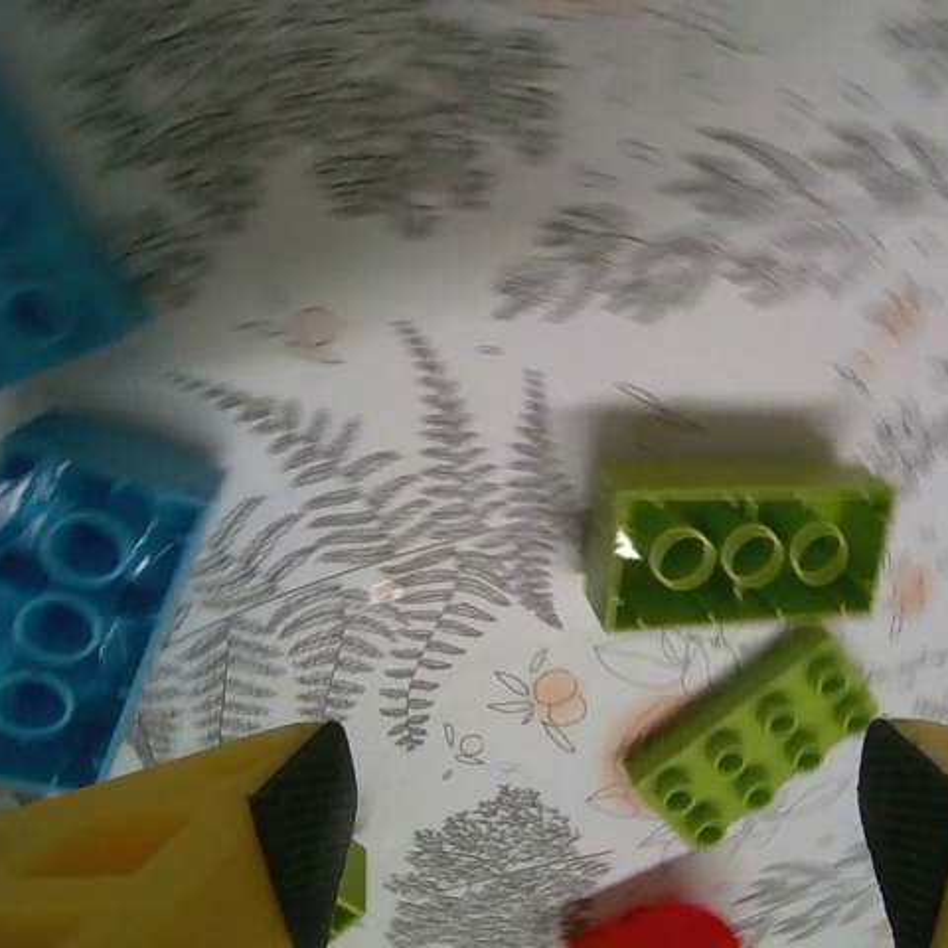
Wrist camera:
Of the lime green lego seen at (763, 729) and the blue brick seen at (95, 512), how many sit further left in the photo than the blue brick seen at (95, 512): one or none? None
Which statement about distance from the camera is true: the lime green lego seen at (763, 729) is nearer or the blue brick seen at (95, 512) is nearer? The blue brick is nearer
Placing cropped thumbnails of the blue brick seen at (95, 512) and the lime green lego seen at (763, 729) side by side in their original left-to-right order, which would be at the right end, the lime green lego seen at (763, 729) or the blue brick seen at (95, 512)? The lime green lego
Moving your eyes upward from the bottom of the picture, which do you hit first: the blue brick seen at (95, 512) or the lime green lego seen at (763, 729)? The lime green lego
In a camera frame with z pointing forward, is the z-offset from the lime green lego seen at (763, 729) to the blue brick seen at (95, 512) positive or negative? Negative
